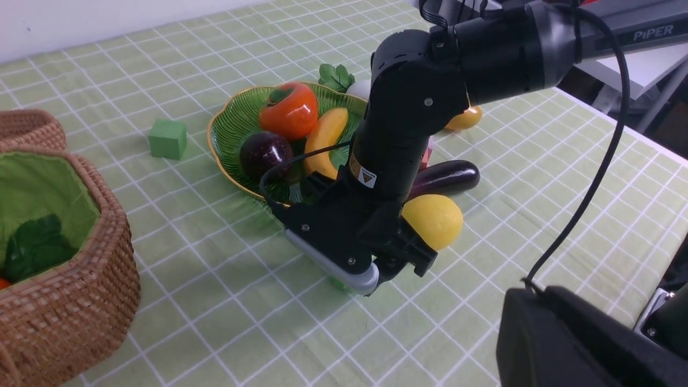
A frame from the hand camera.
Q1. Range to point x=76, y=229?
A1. From the viewpoint of this photo, point x=76, y=229 is 437 millimeters away.

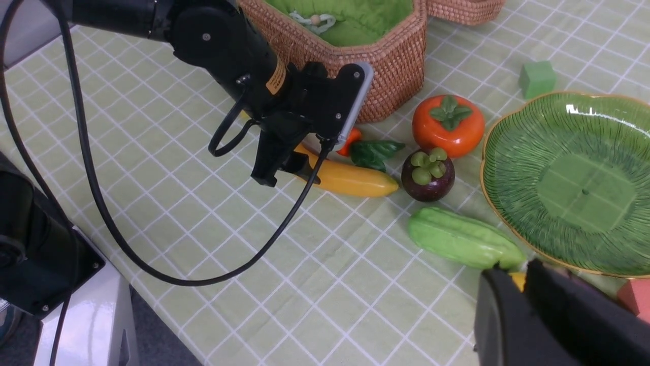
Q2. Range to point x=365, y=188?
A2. From the viewpoint of this photo, point x=365, y=188 is 550 millimeters away.

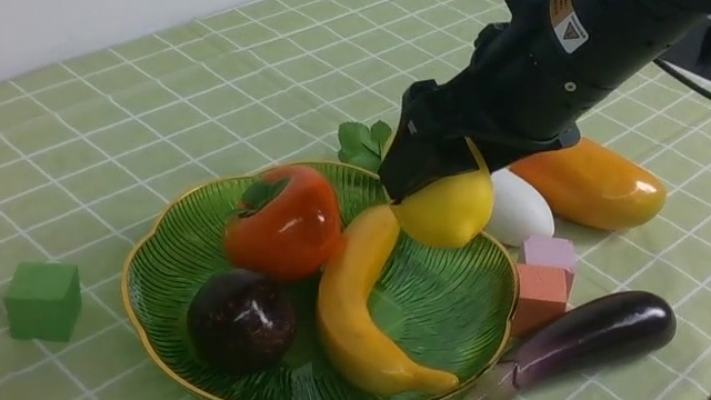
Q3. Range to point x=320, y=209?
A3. From the viewpoint of this photo, point x=320, y=209 is 631 millimeters away.

